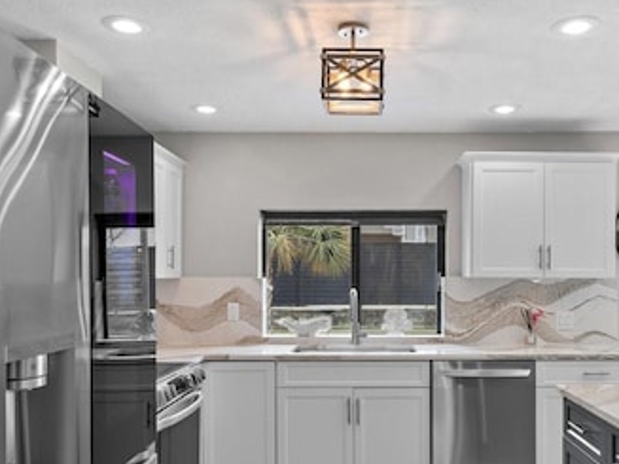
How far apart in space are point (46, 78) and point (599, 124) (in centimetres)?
392

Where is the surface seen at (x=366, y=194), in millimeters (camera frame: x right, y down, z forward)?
(404, -255, 4748)

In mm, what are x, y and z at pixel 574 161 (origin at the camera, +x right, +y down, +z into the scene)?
(1715, -447, 4314)

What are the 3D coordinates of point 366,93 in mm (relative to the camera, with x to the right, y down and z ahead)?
(228, -532, 2689)

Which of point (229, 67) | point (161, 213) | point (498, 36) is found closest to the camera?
point (498, 36)

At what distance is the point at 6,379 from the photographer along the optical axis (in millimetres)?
1195

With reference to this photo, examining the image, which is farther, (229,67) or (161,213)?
(161,213)

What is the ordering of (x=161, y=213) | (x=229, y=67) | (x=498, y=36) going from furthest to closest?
1. (x=161, y=213)
2. (x=229, y=67)
3. (x=498, y=36)

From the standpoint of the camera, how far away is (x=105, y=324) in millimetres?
1582

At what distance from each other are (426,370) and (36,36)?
8.72 feet

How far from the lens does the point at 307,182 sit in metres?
4.79

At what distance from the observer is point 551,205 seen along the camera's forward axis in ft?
14.1

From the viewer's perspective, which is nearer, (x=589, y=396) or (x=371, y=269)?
(x=589, y=396)

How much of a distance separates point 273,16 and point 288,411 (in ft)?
7.67

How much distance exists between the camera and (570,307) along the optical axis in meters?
4.58

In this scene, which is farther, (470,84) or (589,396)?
(470,84)

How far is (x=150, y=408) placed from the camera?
1.91 m

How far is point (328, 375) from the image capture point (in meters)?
4.05

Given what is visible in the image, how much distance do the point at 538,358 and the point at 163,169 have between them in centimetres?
257

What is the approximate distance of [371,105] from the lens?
2695 mm

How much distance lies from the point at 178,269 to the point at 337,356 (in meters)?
1.31

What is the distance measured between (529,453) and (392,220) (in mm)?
1815

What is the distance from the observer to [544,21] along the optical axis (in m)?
2.70
